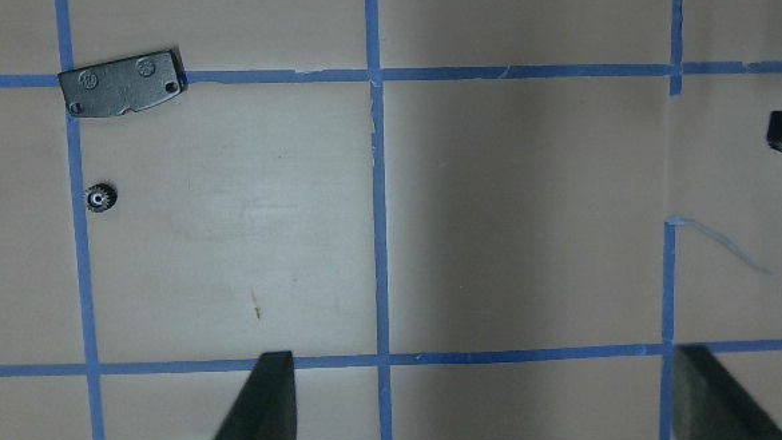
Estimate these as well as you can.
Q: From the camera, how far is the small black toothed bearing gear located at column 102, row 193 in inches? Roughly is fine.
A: 19
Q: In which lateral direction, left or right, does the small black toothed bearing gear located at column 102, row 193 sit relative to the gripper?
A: left
